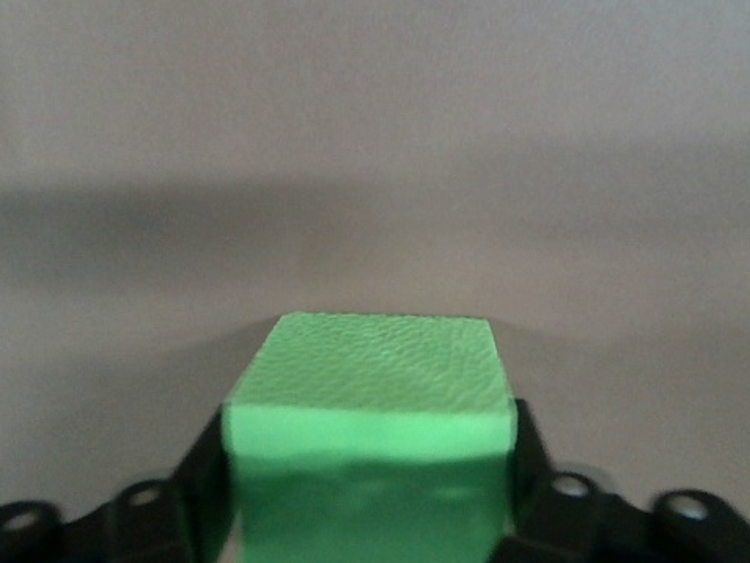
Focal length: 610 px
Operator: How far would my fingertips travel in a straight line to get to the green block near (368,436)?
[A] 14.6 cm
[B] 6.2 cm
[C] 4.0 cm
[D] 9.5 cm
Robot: C
